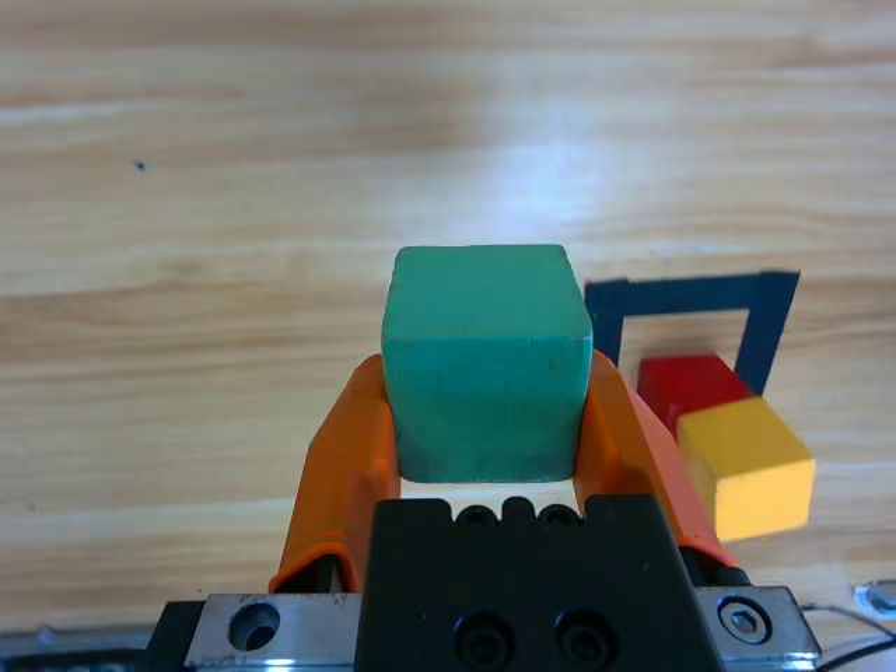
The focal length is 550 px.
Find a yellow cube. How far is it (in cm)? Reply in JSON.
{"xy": [751, 468], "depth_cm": 21.4}
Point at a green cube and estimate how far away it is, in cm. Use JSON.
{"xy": [486, 325], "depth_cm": 10.5}
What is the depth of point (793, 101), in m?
0.22
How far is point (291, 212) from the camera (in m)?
0.24
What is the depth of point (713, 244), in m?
0.25
